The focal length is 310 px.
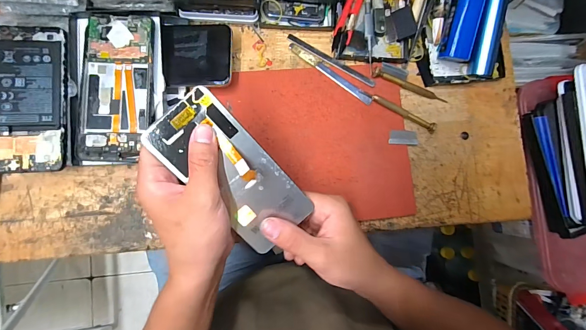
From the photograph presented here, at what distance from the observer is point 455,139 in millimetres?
416

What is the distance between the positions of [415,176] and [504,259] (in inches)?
11.27

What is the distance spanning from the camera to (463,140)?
416mm

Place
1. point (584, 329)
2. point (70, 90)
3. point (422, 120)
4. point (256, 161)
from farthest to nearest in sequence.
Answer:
point (584, 329) → point (422, 120) → point (70, 90) → point (256, 161)

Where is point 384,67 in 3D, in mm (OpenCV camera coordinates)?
(123, -131, 412)

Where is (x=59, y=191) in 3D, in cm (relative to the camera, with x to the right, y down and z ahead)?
(-27.7, 3.2, 36.4)

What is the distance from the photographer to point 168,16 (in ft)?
1.236

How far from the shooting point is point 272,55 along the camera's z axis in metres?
0.404

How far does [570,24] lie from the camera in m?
0.588

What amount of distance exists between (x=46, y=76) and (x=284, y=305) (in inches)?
15.02

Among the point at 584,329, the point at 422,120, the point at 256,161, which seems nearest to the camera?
the point at 256,161

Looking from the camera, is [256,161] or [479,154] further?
[479,154]

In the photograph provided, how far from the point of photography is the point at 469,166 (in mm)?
414

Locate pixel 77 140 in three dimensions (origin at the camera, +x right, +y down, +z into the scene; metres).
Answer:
(-0.239, -0.027, 0.341)

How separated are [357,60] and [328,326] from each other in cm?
32.4

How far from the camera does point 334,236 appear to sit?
0.967 ft

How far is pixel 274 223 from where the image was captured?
0.284 metres

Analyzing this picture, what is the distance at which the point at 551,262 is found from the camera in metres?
0.432

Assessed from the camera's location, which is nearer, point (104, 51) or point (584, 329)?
point (104, 51)

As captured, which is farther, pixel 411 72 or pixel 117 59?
pixel 411 72

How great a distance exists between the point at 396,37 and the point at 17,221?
0.514m

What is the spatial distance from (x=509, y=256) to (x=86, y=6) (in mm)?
725

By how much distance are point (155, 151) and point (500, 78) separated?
0.449 m
